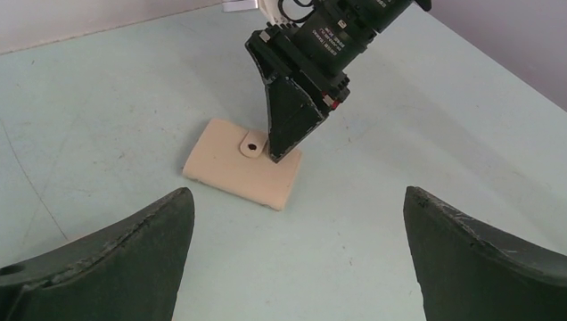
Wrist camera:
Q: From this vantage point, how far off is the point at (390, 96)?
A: 520 millimeters
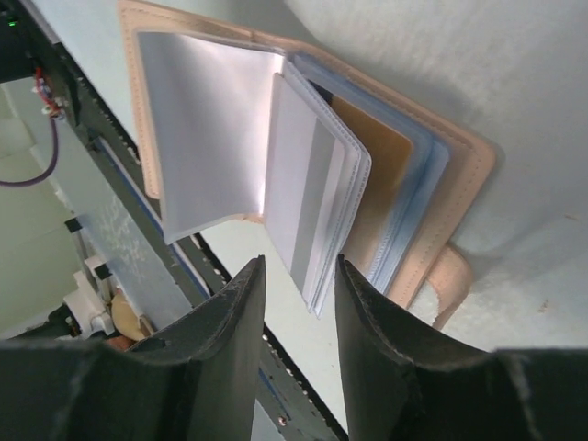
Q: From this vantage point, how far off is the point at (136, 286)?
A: 647 millimeters
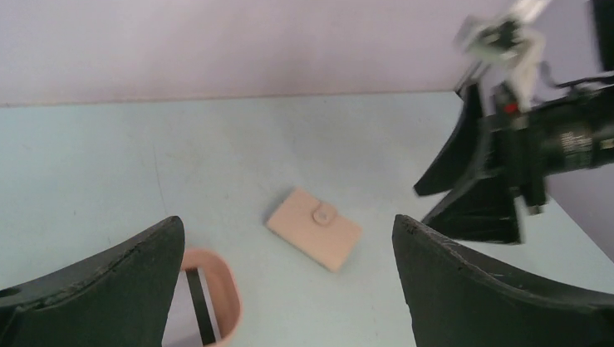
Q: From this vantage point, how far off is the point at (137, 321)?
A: 100 millimeters
